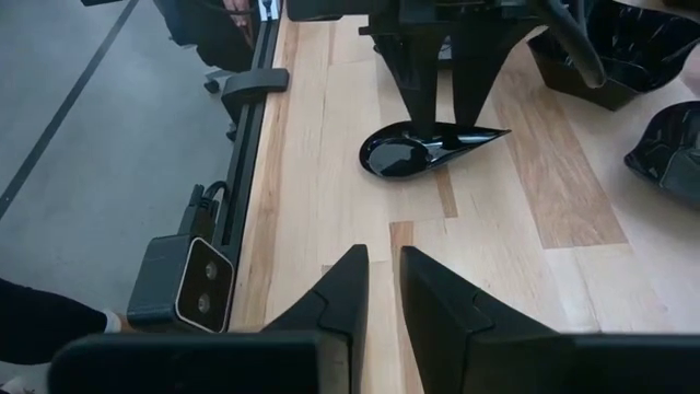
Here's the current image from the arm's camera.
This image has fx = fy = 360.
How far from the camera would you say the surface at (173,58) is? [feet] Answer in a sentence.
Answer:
The surface at (173,58) is at a depth of 6.8 ft.
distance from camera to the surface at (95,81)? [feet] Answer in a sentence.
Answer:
In this image, the depth of the surface at (95,81) is roughly 6.9 ft.
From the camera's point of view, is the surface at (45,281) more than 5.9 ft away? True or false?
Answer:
false
